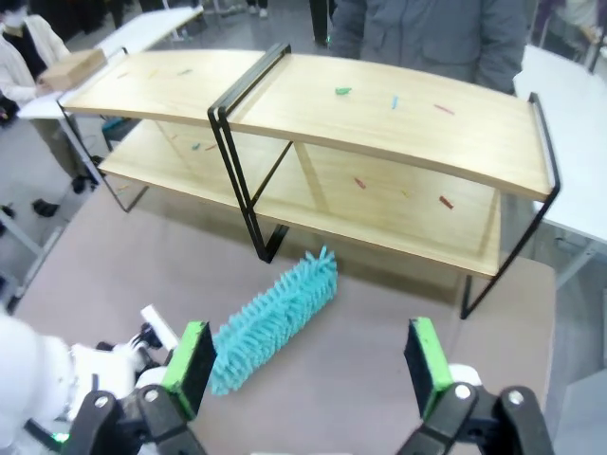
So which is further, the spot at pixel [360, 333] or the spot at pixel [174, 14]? the spot at pixel [174, 14]
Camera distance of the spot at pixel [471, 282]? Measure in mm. 607 millimetres
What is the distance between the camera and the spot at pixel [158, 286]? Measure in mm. 667 millimetres
